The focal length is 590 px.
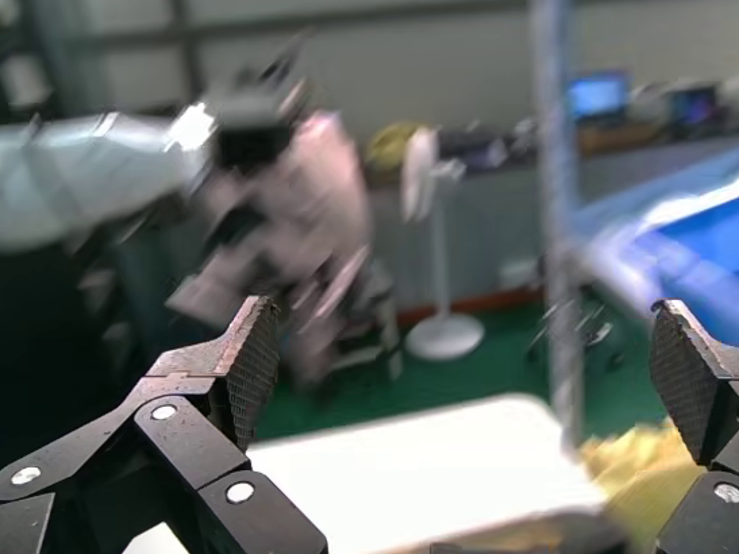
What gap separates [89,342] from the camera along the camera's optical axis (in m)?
1.850

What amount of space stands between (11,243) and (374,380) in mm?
1867

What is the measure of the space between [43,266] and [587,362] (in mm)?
1889

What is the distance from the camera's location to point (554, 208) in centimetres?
64.3

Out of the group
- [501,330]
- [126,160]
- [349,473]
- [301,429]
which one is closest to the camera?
[126,160]

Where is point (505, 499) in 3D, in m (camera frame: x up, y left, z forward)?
(-0.257, -0.158, 0.664)

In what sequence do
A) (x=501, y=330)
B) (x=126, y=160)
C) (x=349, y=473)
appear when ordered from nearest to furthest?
(x=126, y=160) → (x=349, y=473) → (x=501, y=330)

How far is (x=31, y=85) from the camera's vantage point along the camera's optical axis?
1.777 metres

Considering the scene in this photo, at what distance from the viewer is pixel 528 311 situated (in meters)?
2.737

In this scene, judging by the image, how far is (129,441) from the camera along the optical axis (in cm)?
10.4

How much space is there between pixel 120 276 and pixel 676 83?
2.804 meters

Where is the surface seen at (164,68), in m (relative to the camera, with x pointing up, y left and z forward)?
(0.920, 0.894, 2.703)

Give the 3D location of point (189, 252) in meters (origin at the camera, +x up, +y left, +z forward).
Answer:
(0.104, 0.738, 2.546)

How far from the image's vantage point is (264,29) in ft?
8.836

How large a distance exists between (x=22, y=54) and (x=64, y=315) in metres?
0.742

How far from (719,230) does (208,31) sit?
8.618ft

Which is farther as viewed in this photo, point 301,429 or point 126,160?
point 301,429

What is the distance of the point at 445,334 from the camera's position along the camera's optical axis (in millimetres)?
2537

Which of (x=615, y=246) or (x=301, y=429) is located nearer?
(x=615, y=246)

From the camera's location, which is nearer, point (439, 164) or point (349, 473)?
point (349, 473)

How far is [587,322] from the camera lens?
240.6cm

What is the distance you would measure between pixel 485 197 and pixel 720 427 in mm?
2576

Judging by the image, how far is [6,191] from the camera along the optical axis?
1.901ft
